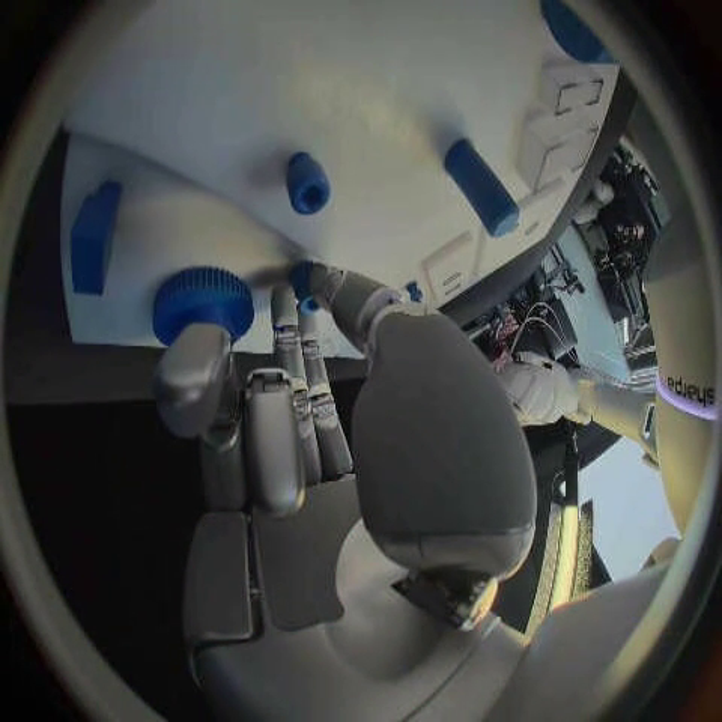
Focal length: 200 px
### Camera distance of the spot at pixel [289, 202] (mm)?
71 mm

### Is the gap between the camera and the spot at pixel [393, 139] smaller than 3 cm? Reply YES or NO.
NO

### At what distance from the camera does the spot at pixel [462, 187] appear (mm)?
73 mm

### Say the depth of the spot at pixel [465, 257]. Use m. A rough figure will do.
0.19 m

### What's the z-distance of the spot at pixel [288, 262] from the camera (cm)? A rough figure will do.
11 cm

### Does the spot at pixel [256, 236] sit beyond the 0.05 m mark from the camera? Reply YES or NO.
YES

